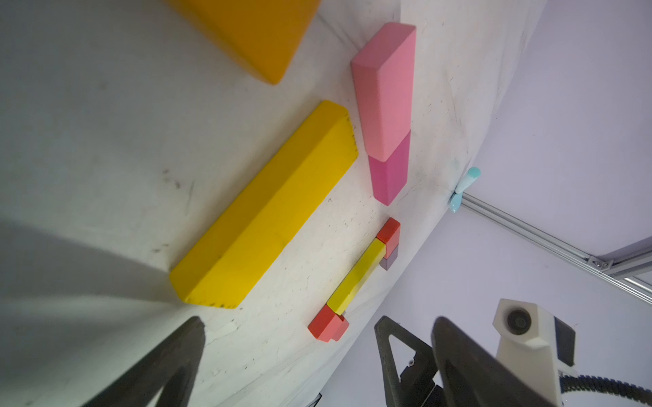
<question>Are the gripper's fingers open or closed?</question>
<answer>The gripper's fingers are open.</answer>
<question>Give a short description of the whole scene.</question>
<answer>Colourful blocks in yellow, orange, pink and red sit on a pale, scuffed work surface, seen at a tilt. Dark gripper fingers show at the bottom edge. A white device with a round lens and a black ribbed cable is at the lower right, and a metal rail runs along the right side.</answer>
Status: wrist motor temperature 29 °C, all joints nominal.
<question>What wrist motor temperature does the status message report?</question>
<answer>29 °C</answer>
<question>Tell me how far into the scene the long yellow block at pixel (267, 208) sits, measured from the camera. In inches, please. Leave out the unit.</question>
<answer>3.3</answer>
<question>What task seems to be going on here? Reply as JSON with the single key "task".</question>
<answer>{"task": "picking up or arranging coloured blocks on a table"}</answer>
